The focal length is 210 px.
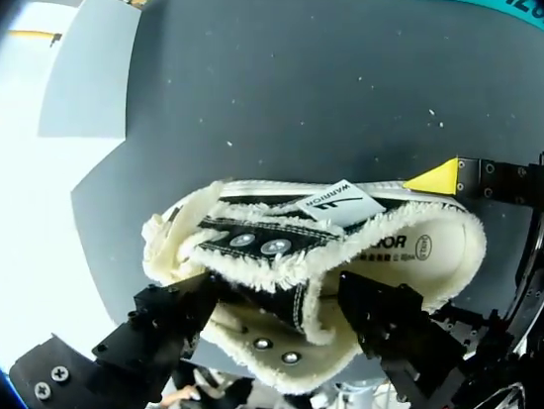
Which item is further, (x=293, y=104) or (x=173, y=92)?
(x=173, y=92)

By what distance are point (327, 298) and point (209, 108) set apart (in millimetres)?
190

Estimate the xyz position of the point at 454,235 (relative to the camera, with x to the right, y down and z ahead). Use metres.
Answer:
(0.116, 0.020, 0.095)

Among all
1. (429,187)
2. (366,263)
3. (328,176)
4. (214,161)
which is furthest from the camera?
(214,161)

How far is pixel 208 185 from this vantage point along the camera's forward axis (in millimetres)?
189

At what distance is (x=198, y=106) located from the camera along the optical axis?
182mm

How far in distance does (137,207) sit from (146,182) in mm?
41

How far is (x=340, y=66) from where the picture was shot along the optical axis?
132 mm

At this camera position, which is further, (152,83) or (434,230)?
(152,83)

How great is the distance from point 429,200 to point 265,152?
0.125m

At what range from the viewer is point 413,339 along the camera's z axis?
0.046 m

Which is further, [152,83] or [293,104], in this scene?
[152,83]

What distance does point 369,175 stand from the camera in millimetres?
140

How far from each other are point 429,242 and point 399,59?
0.140m

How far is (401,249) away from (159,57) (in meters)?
0.330

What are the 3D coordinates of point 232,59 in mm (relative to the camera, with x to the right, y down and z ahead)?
(-38, -137, 162)

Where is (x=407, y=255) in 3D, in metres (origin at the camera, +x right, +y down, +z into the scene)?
(0.089, 0.034, 0.115)

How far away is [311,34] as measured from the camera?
5.28 inches

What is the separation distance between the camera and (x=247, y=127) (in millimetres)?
167

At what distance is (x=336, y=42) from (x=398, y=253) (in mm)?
170

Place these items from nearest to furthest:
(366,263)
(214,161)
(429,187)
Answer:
1. (429,187)
2. (366,263)
3. (214,161)

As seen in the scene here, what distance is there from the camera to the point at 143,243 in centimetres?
24.3

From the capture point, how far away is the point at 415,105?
0.117 m
